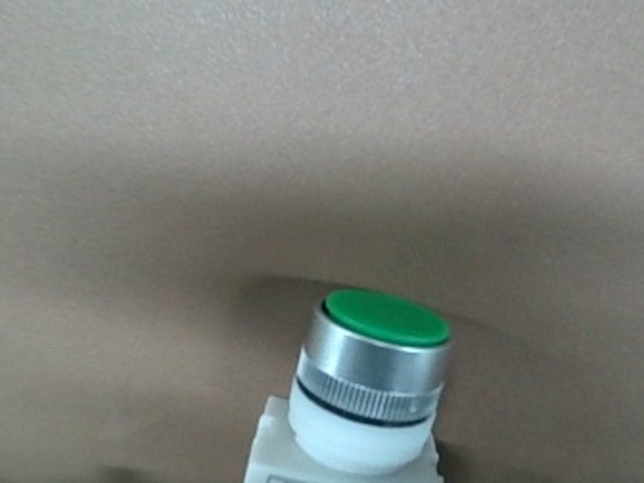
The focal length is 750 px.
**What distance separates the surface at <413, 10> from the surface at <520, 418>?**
Best guess: 8.8 cm.

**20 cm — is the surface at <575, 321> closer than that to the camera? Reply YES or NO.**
YES

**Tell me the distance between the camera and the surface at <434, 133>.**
14.5 cm.

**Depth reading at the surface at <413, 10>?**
14.1 cm from the camera.

